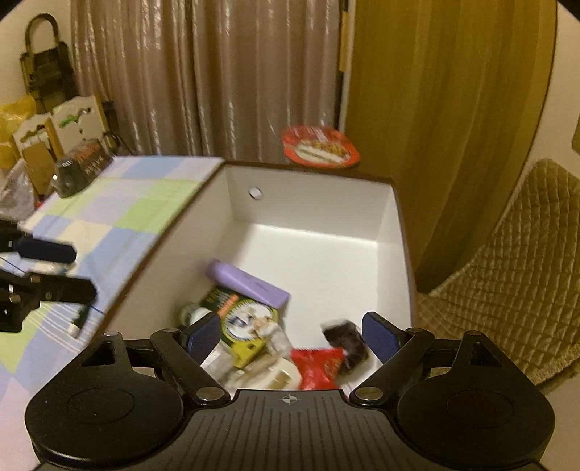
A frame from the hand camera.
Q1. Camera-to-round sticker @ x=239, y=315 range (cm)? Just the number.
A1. 30.8

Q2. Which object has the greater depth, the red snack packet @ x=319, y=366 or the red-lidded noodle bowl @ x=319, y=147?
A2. red-lidded noodle bowl

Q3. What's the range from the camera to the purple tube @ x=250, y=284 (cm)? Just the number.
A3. 32.9

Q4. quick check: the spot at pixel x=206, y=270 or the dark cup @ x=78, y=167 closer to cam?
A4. spot at pixel x=206, y=270

